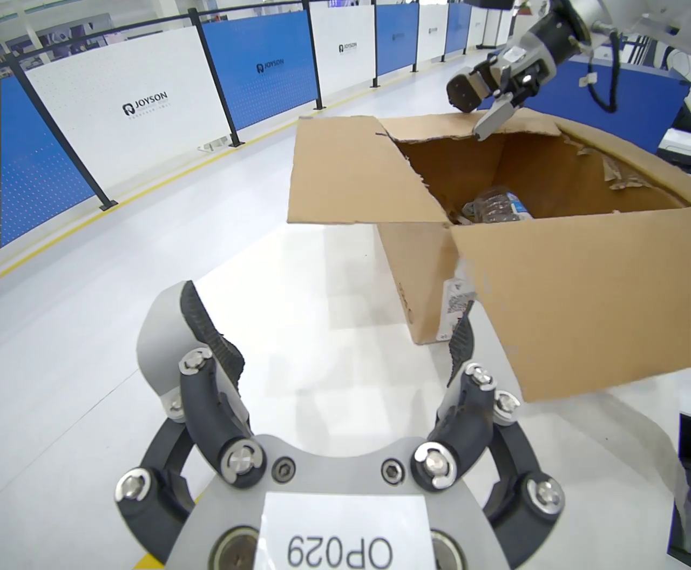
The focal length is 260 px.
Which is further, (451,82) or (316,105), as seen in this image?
(316,105)

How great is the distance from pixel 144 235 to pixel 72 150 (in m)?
0.967

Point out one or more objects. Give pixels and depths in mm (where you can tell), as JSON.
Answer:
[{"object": "box", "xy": [544, 302]}, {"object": "bottle", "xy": [496, 207], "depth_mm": 379}]

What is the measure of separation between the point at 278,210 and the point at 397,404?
175.8 cm

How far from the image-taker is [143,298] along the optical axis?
4.342ft

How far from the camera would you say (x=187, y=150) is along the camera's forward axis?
8.225 ft

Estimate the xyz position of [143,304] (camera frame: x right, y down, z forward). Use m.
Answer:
(-0.982, 0.070, 1.295)

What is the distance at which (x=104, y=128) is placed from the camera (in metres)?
1.926

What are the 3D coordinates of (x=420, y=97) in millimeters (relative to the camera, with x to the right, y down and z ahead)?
(1164, -2628, 3420)

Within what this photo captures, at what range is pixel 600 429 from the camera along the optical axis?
0.212m

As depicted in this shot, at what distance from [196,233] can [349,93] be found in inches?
139.33

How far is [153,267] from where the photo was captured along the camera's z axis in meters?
1.497

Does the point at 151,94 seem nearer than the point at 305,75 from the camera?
Yes

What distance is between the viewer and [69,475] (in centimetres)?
76.5

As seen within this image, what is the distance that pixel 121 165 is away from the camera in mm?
2132

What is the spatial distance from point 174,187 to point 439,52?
5.740 meters

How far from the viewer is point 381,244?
43.1 centimetres

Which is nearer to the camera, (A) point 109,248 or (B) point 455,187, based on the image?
(B) point 455,187
